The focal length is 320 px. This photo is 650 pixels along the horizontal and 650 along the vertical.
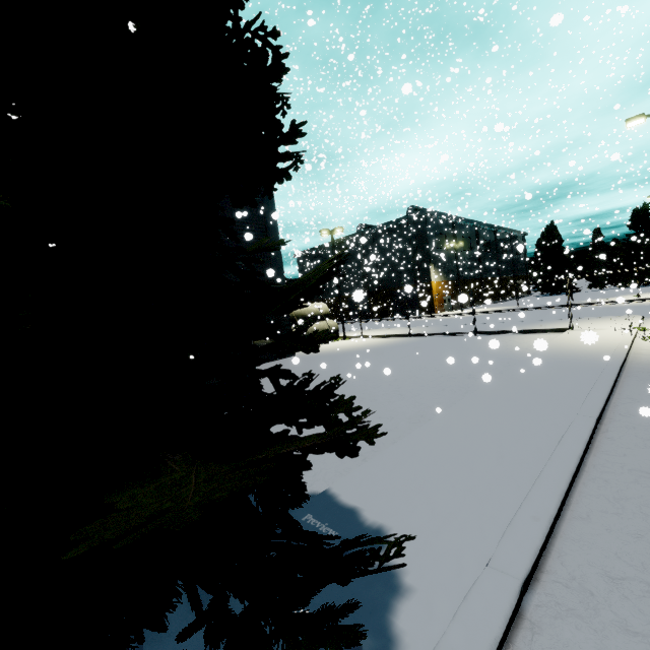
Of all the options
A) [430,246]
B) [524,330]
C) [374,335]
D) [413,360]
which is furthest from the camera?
[430,246]

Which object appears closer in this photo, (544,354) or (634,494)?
(634,494)

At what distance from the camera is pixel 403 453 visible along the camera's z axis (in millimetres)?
6133

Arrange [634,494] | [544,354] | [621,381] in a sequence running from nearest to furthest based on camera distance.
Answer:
[634,494], [621,381], [544,354]

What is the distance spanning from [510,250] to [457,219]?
2981 centimetres

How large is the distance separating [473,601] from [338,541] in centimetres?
160

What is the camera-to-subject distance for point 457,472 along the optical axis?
5.25 meters

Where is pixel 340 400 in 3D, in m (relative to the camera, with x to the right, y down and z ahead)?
(0.19, 0.93, 3.99)

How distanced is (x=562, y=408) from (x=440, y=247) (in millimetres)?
49707

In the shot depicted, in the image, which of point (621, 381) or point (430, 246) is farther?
point (430, 246)

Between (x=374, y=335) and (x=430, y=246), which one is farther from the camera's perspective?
(x=430, y=246)

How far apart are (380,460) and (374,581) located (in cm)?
264

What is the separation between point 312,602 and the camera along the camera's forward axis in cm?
324

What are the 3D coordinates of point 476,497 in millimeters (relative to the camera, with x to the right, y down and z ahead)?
(2132, 2417, 4562)

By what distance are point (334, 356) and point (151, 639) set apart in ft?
57.3

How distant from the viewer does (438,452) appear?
236 inches

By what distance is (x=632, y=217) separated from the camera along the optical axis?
179ft

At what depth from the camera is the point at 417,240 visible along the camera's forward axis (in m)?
50.6

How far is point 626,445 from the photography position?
18.7 ft

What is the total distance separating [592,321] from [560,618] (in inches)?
904

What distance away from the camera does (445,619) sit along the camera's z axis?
2902 millimetres

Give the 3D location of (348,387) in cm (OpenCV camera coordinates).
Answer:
(90, 236, 1229)

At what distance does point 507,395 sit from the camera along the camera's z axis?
8.64 meters
